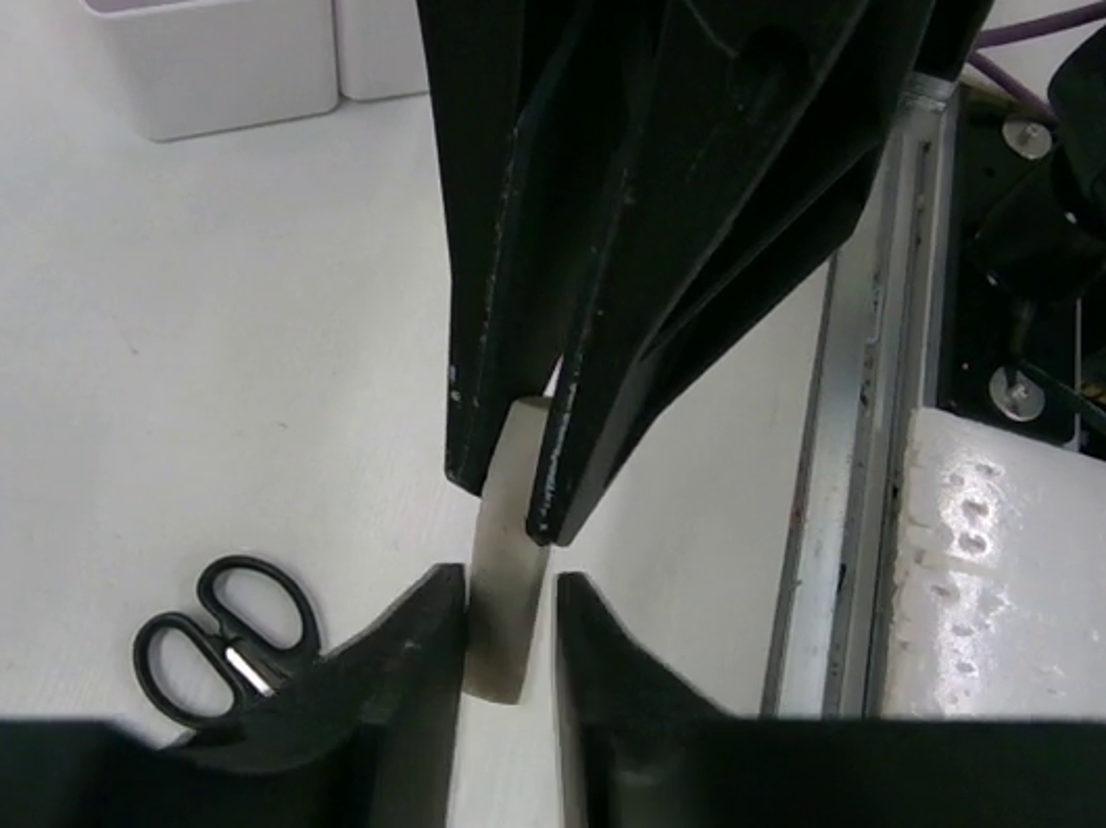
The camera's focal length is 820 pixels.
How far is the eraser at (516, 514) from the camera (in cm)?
14.5
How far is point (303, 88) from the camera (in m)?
0.364
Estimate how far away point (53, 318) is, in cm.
33.1
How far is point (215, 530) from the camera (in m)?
0.317
